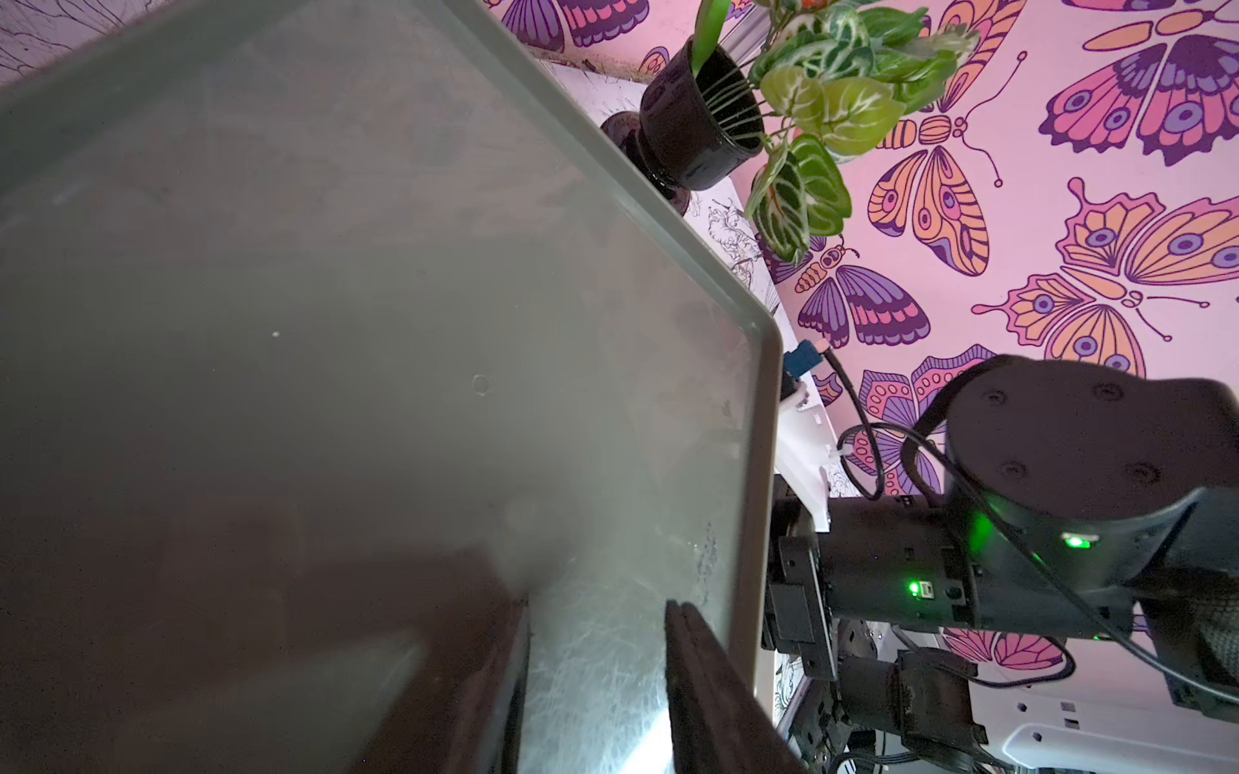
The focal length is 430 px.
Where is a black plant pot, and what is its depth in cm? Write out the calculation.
Pixel: (677, 143)
Opposite edges: (654, 80), (735, 168)
Size in the image = sqrt((735 - 654)^2 + (168 - 80)^2) = 120 px
Actual size ≈ 8.6 cm
Distance = focal length * actual size / size in the image = 430 * 8.6 / 120 = 30.8 cm
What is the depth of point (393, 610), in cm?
8.5
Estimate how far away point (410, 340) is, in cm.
10.2
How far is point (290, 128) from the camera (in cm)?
9.9
